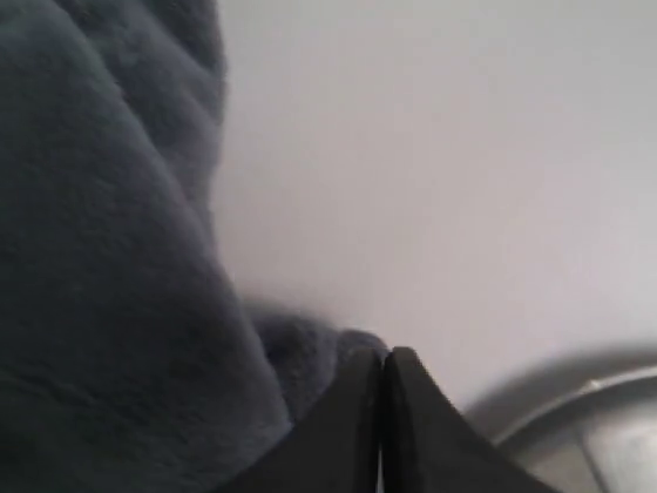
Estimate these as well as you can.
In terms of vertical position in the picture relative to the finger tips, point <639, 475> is further down.
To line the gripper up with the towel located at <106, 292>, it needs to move 6.7 centimetres left.
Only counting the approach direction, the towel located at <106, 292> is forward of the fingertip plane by 3.1 centimetres.
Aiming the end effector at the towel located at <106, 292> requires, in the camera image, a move up.
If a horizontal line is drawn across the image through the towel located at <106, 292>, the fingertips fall below it.
